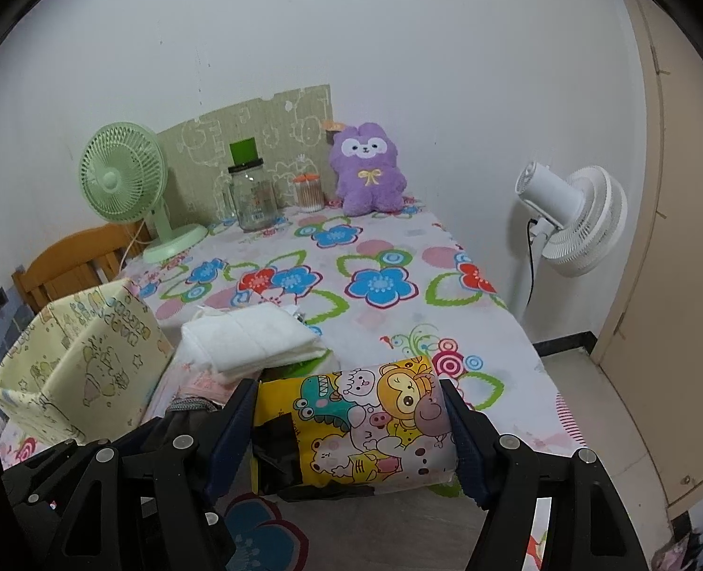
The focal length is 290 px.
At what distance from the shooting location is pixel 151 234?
2.256 ft

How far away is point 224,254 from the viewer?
19.06 inches

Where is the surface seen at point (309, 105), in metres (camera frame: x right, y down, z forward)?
(-0.093, -0.411, 0.562)

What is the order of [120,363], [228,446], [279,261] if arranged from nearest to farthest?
1. [228,446]
2. [120,363]
3. [279,261]

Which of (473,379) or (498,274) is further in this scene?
(498,274)

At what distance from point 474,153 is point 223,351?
70.4 centimetres

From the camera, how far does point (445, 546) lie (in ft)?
0.337

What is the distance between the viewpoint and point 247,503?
13.6 centimetres

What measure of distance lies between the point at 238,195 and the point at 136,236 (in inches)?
14.91

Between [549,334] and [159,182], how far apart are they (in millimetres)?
1363

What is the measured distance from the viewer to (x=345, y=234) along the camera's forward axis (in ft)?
1.557

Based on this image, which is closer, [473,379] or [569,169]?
[473,379]

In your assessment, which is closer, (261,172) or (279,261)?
(279,261)

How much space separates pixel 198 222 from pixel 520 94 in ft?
2.980

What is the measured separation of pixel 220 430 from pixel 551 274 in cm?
104.8

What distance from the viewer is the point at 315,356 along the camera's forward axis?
8.22 inches

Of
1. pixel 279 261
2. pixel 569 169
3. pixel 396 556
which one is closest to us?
pixel 396 556

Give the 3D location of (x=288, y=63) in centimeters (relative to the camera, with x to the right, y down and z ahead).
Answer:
(-13.6, -50.4, 50.2)

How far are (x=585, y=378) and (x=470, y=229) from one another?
87.9cm

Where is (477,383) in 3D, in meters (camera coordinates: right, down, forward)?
(0.097, 0.073, 0.199)

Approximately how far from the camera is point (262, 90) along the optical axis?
0.532m

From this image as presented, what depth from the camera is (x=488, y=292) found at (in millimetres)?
295

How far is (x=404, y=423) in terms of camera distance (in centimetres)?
9.4
